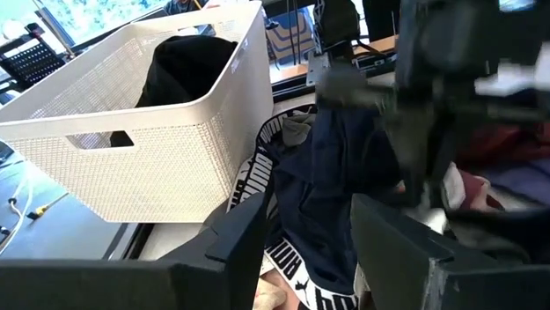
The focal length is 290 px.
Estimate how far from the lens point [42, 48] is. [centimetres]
Point [42, 48] sits about 187.4 centimetres away.
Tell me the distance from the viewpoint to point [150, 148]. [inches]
It's 12.8 inches away.
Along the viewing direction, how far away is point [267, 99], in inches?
I'd estimate 22.1 inches.
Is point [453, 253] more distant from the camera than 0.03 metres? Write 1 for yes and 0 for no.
1
